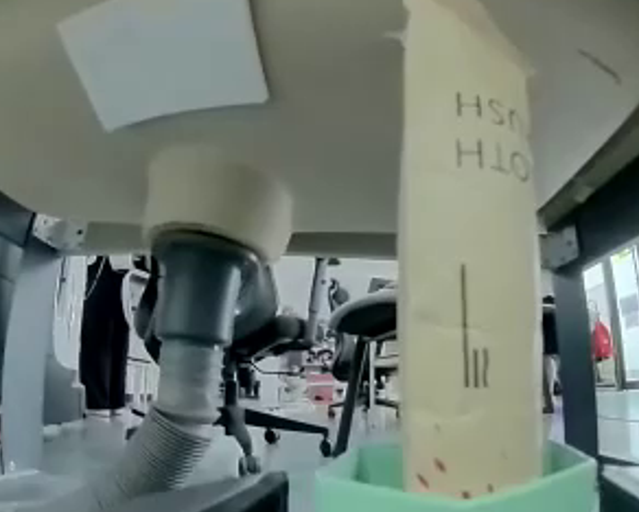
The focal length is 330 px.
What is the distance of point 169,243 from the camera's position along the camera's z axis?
0.182 m

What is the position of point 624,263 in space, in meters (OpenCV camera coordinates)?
(4.562, -0.075, 3.637)

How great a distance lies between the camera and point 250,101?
0.479 feet

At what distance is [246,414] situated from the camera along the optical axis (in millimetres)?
1086

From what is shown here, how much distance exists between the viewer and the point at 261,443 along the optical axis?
132.2cm

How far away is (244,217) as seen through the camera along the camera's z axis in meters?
0.181

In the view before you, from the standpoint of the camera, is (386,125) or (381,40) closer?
(381,40)

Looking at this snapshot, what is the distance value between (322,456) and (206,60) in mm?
1206

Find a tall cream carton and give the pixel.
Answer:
(469, 237)

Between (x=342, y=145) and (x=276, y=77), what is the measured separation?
47 millimetres

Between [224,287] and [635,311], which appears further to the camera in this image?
[635,311]

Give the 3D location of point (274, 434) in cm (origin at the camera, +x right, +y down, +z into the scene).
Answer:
(-23.5, 74.8, 136.4)

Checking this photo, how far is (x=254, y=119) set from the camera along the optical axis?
157 mm

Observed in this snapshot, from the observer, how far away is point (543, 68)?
4.44 inches

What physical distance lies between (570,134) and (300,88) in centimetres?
13.6

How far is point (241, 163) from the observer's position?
0.178m

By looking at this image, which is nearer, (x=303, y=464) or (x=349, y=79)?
(x=349, y=79)

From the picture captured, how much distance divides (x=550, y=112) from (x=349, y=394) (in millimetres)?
1023
